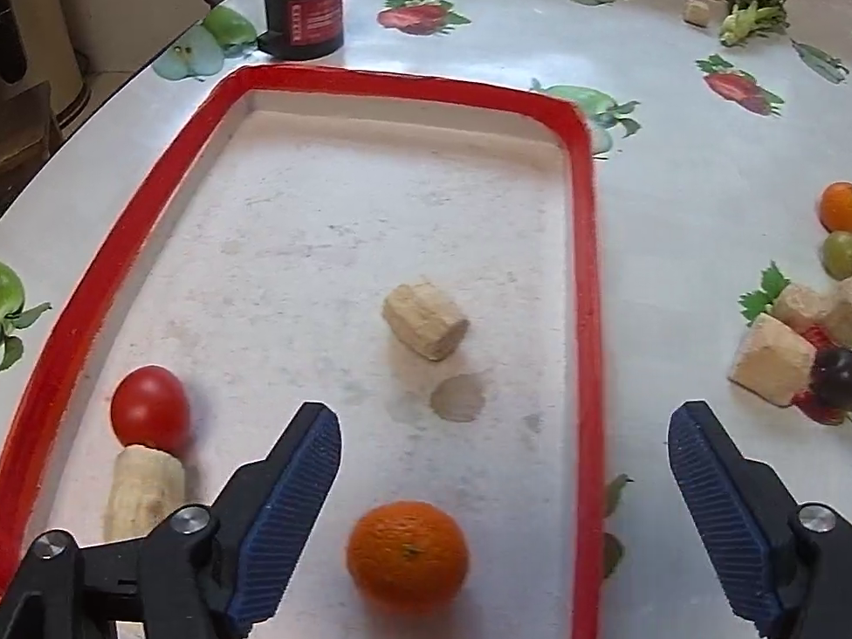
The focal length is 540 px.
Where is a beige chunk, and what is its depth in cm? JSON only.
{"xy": [426, 319], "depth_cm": 19.5}
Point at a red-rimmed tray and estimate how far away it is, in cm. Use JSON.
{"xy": [587, 254], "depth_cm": 22.5}
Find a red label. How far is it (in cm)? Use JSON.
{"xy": [304, 14], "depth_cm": 31.8}
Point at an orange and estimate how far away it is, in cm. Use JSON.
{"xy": [408, 555], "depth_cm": 13.2}
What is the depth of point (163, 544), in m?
0.063
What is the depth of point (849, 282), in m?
0.236
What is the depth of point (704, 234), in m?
0.279
